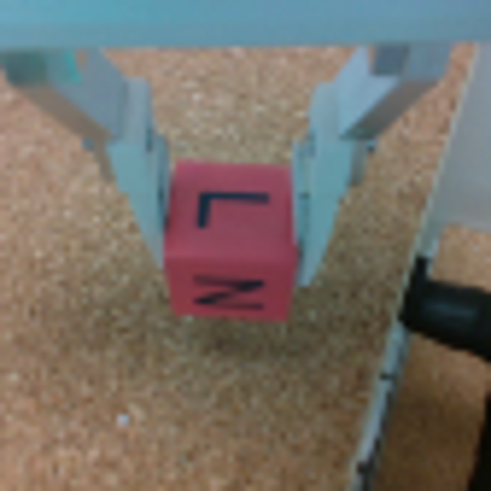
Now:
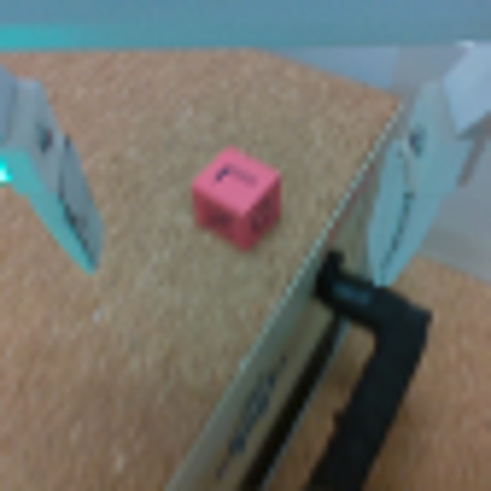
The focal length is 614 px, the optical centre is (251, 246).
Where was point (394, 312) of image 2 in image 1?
out of view
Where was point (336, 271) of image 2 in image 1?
[425, 282]
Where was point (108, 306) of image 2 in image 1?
[137, 401]
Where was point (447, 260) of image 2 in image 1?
out of view
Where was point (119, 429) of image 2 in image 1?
out of view
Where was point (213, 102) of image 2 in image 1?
[226, 79]
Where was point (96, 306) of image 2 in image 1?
[120, 404]
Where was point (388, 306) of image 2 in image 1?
out of view
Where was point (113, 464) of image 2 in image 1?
out of view
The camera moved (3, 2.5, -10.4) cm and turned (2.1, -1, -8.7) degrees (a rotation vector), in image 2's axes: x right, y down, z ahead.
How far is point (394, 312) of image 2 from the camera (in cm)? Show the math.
Same point in image 1: out of view, so can't triangulate
Depth by eye ≈ 39.0 cm
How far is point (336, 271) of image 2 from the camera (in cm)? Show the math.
Same point in image 1: (425, 282)
Lens distortion: small
With the camera's turn undone = (425, 282) rotated by (-2.1, 1, 8.7) degrees = (428, 332)
Parallax in x = 428 − 336 = 92 px
Pixels from centre = 428 − 251 = 177 px
Depth = (focal length × move right − pixels from centre × move ahead) ÷ parallax = (614 × 3 − 177 × (-10.4)) ÷ 92 = (1842 − (-1840.8)) ÷ 92 = 3682.8 ÷ 92 = 40.0 cm
